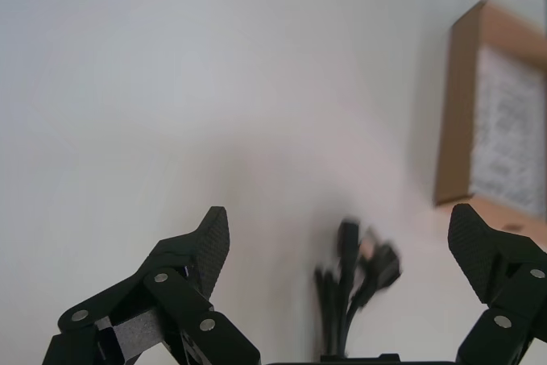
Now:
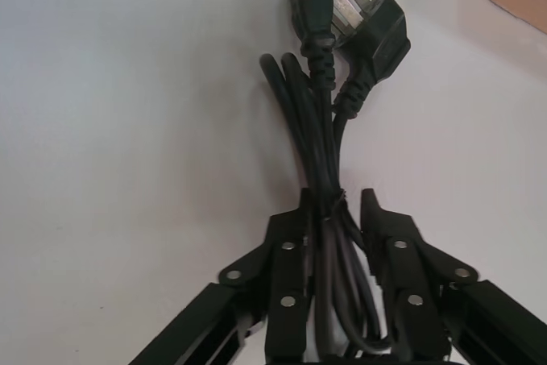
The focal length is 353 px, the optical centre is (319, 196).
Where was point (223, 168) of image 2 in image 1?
[298, 341]
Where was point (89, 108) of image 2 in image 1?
[233, 313]
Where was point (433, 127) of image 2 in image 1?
[426, 301]
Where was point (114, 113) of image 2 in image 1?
[245, 314]
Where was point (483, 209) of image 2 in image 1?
hidden
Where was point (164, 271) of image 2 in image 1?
out of view
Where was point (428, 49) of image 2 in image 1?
[418, 252]
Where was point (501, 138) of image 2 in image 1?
[476, 303]
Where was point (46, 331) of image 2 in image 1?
out of view
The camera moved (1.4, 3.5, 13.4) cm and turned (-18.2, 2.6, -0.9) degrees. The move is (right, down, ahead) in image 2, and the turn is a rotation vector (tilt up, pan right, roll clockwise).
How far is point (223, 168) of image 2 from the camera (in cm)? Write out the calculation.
In image 1: (298, 341)
Lens distortion: small
Corrected for the turn = (298, 341) rotated by (18.2, -2.6, 0.9) degrees = (283, 221)
Parallax in x = 283 - 223 = 60 px
Pixels from centre = 283 - 319 = -36 px
Depth = (focal length · move right - pixels from centre · move ahead) / parallax = (353 · 1.4 - (-36) · 13.4) / 60 = (494.2 - (-482.4)) / 60 = 976.6 / 60 = 16.3 cm
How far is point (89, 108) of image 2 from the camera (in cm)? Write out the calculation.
In image 1: (233, 313)
Lens distortion: small
Corrected for the turn = (233, 313) rotated by (18.2, -2.6, 0.9) degrees = (220, 196)
Parallax in x = 220 - 89 = 131 px
Pixels from centre = 220 - 319 = -99 px
Depth = (focal length · move right - pixels from centre · move ahead) / parallax = (353 · 1.4 - (-99) · 13.4) / 131 = (494.2 - (-1326.6)) / 131 = 1820.8 / 131 = 13.9 cm
